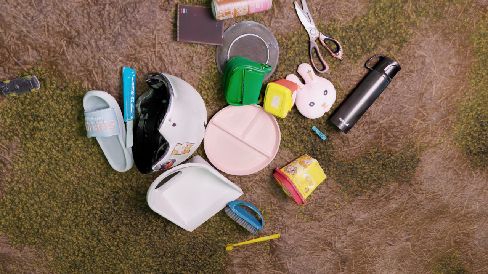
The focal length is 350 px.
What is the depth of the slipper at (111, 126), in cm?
93.0
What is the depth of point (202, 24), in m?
0.90
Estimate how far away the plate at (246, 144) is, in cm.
103.7
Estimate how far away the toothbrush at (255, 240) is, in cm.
117.8
